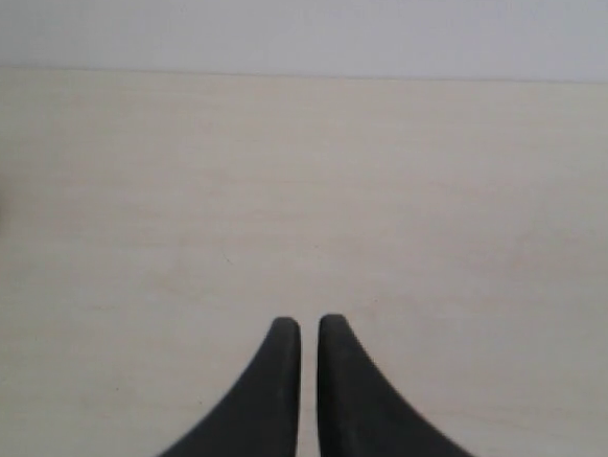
What's the 3D distance pixel <359, 425> to pixel <68, 130>? [meters] Tell me briefly.
Answer:
Roughly 0.57 m.
Give me the depth of pixel <204, 145>. [meters] Tell me briefly.
Answer:
Close to 0.53 m.
Which is further off, pixel <398, 306> or pixel <511, 123>? Tell me briefly.
Answer:
Pixel <511, 123>, it's more distant.
Identify whichever of pixel <273, 298> and pixel <68, 130> lies farther from the camera. Tell me briefly.
Answer:
Pixel <68, 130> is further away.
